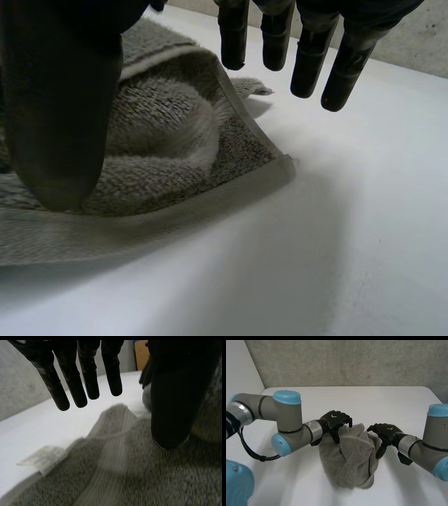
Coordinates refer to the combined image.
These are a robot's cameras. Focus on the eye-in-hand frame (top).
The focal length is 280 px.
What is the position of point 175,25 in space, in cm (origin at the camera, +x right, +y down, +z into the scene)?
(-10.7, -32.5, 63.5)

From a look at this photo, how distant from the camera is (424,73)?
52.0 cm

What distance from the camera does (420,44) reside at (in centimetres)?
51.6

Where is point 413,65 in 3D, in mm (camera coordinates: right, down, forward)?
(376, -197, 535)

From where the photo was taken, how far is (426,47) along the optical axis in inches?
20.20

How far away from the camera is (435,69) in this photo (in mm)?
518

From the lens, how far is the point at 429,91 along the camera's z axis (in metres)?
0.45

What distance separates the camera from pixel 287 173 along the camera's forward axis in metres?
0.28

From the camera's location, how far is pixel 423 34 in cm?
50.9

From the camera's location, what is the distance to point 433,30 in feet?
1.64
